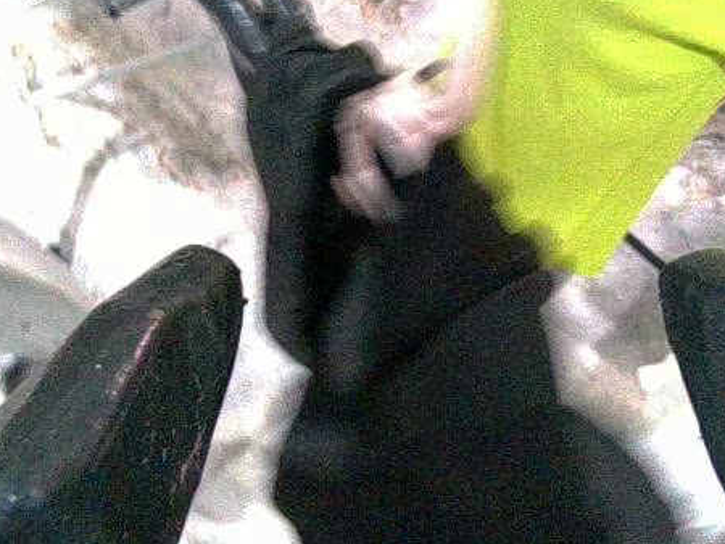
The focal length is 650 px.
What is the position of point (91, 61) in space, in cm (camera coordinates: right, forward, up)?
(-50.1, 120.8, 38.9)

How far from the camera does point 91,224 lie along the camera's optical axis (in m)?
1.04

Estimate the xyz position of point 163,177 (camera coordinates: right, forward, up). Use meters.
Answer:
(-0.329, 1.094, 0.158)

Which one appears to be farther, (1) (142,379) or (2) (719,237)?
(2) (719,237)

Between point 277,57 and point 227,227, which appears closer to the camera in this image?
point 277,57

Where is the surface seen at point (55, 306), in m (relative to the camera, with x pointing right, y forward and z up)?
(-0.217, 0.478, -0.024)

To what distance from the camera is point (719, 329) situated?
82 millimetres

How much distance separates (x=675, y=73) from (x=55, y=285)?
1.852ft

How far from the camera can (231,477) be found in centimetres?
88.0

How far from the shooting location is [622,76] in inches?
23.28

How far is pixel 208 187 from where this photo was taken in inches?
43.08

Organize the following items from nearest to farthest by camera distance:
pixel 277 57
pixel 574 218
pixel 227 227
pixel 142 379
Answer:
pixel 142 379
pixel 277 57
pixel 574 218
pixel 227 227

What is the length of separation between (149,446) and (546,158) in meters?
0.65

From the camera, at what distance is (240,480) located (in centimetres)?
87.9

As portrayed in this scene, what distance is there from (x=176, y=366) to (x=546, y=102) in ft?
1.97

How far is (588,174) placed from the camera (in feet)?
2.29

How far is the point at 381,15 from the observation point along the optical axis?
1373mm

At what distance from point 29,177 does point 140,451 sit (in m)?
1.13

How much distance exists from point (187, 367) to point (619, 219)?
77.7 centimetres

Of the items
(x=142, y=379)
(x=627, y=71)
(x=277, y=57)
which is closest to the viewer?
(x=142, y=379)

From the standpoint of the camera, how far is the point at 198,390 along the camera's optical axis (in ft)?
0.28

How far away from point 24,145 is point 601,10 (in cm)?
94.4

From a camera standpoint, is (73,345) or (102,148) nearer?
(73,345)
